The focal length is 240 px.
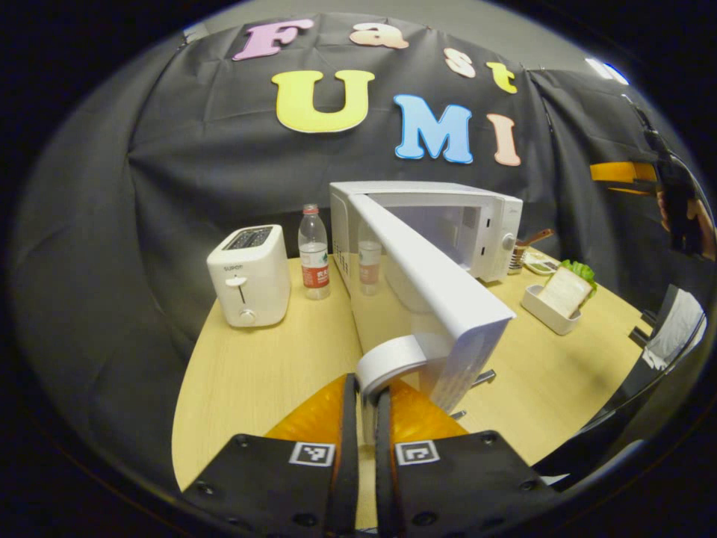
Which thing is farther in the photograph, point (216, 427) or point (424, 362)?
point (216, 427)

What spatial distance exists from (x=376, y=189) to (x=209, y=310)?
29.65 inches

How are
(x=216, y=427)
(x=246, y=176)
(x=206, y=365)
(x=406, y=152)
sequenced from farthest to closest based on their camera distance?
(x=406, y=152)
(x=246, y=176)
(x=206, y=365)
(x=216, y=427)

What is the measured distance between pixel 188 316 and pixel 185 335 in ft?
0.383

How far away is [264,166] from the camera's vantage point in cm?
62.5

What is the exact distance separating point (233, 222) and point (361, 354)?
1.935ft

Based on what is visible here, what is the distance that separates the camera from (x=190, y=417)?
224mm

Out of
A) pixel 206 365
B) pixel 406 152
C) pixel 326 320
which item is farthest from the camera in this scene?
pixel 406 152

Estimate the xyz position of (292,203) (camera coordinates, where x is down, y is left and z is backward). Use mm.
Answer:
(-233, 208, -704)

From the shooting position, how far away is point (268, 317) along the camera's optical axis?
17.68 inches

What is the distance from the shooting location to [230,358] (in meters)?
0.365

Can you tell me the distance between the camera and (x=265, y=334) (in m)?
0.438

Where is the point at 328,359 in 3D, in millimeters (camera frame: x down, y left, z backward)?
(176, 53, -384)

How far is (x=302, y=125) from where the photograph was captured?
60.3 centimetres

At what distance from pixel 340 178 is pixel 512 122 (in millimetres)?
934

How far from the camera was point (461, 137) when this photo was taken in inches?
29.98

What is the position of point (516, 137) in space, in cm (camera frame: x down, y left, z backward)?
(-73.1, -75.8, -79.6)

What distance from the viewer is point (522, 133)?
786mm

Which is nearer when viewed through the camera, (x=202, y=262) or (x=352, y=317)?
(x=352, y=317)

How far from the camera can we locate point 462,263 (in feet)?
2.076

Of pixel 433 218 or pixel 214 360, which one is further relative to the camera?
pixel 433 218

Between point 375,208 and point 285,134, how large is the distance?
1.838ft

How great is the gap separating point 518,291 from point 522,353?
28.4cm
